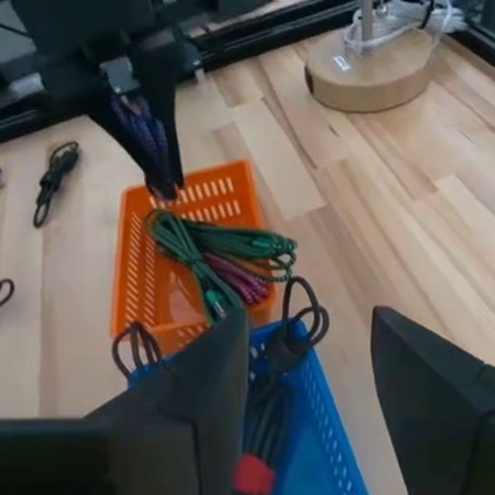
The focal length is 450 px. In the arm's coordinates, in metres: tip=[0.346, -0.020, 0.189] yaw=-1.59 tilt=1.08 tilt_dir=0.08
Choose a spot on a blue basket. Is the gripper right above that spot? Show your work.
Blue basket: pixel (319, 472)
Where the gripper would land: (348, 479)
Gap right in the image: about -0.019 m
Gap up in the image: about 0.018 m
Image right, in the arm's axes = (cos(yaw), sin(yaw)) = (cos(-1.59), sin(-1.59)) = (-0.019, -1.000)
Image up, in the arm's axes = (-sin(yaw), cos(yaw)) = (1.000, -0.019)
Move = gap right * image right + gap up * image up = -0.019 * (-0.019, -1.000) + 0.018 * (1.000, -0.019) = (0.018, 0.019) m
Goal = tip + move = (0.346, -0.020) + (0.018, 0.019) = (0.364, -0.001) m
Distance to move = sqrt(0.018^2 + 0.019^2) = 0.026 m
Lined up (within 0.02 m)? 0.026 >= 0.02, so no
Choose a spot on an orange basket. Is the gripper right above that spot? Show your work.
Orange basket: pixel (157, 297)
Where the gripper would land: (348, 479)
Gap right in the image: about -0.143 m
Gap up in the image: about 0.153 m
Image right, in the arm's axes = (cos(yaw), sin(yaw)) = (cos(-1.59), sin(-1.59)) = (-0.019, -1.000)
Image up, in the arm's axes = (-sin(yaw), cos(yaw)) = (1.000, -0.019)
Move = gap right * image right + gap up * image up = -0.143 * (-0.019, -1.000) + 0.153 * (1.000, -0.019) = (0.156, 0.140) m
Goal = tip + move = (0.346, -0.020) + (0.156, 0.140) = (0.502, 0.120) m
Distance to move = sqrt(0.156^2 + 0.140^2) = 0.210 m
Lined up (within 0.02 m)? 0.210 >= 0.02, so no
